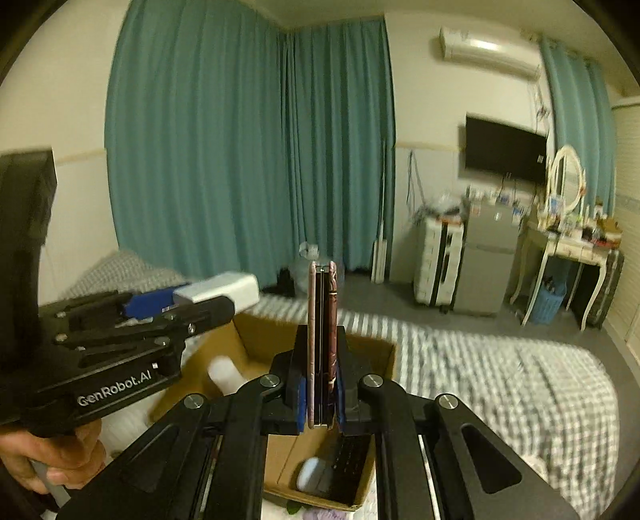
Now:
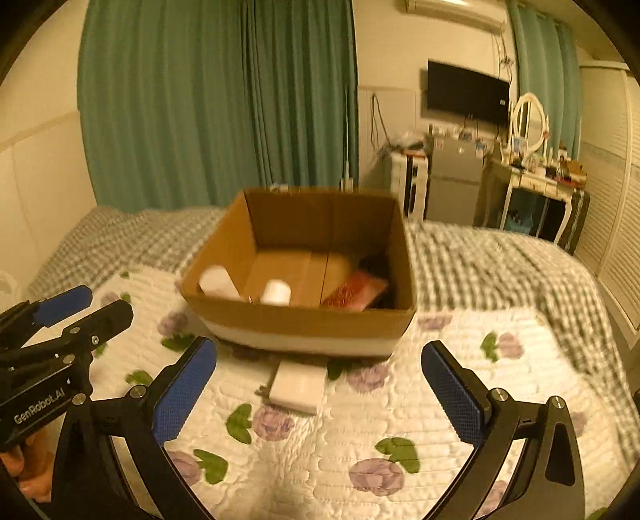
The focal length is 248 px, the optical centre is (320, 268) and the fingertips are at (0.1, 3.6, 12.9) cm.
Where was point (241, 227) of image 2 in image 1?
[230, 345]
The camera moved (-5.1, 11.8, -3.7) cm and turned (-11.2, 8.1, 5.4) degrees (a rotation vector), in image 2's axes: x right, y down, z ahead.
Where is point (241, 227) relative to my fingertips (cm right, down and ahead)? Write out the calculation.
Same point in image 1: (230, 345)
Lens distortion: too large to triangulate
Depth ≈ 33.1 cm
Right of the camera ≈ -11.0 cm
Down from the camera ≈ -5.7 cm
Offset = (right, down, depth) − fingertips = (-11.0, -5.7, 33.1) − (0.1, 3.6, 12.9) = (-11.1, -9.3, 20.2) cm
Would closing now pinch that exact spot? no
